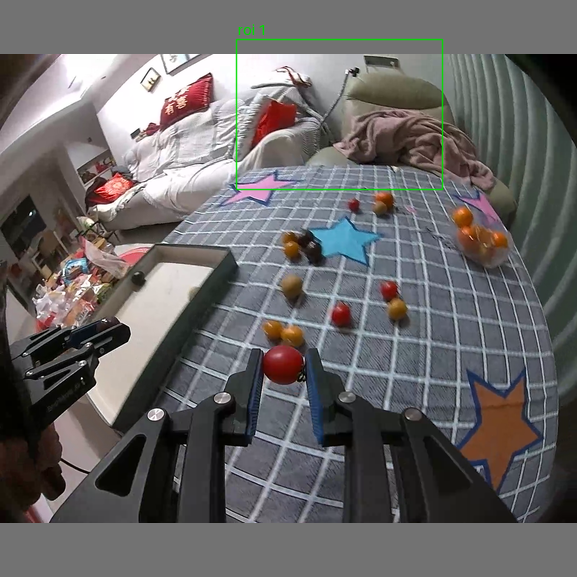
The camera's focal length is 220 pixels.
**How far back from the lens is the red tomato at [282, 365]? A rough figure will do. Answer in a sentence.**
The estimated depth of the red tomato at [282, 365] from the camera is 108 millimetres.

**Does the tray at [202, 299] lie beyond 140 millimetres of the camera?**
Yes

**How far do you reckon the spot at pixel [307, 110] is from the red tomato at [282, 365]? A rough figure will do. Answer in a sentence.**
The spot at pixel [307, 110] and the red tomato at [282, 365] are 1684 millimetres apart.

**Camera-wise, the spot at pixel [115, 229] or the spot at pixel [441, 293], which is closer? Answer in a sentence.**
Of the spot at pixel [115, 229] and the spot at pixel [441, 293], nearest the camera position is the spot at pixel [441, 293].

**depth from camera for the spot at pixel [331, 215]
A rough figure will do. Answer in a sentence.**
The camera's distance to the spot at pixel [331, 215] comes out to 377 millimetres.

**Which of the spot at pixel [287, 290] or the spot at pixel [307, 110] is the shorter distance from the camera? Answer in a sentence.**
The spot at pixel [287, 290] and the spot at pixel [307, 110] differ in depth, and the closer of them is the spot at pixel [287, 290].

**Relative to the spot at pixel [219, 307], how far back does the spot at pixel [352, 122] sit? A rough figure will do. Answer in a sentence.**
The depth offset of the spot at pixel [352, 122] relative to the spot at pixel [219, 307] is 433 millimetres.

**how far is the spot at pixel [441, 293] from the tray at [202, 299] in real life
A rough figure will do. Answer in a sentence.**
In the real scene, the tray at [202, 299] and the spot at pixel [441, 293] are separated by 305 millimetres, point to point.

